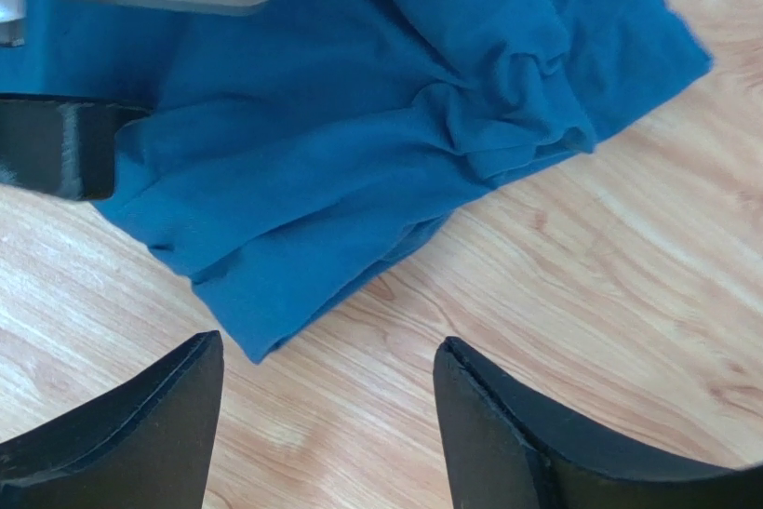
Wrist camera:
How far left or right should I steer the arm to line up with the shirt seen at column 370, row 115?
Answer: right 1.7 centimetres
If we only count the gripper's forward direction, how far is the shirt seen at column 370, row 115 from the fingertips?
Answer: 11.9 centimetres
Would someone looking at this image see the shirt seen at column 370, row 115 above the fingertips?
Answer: yes
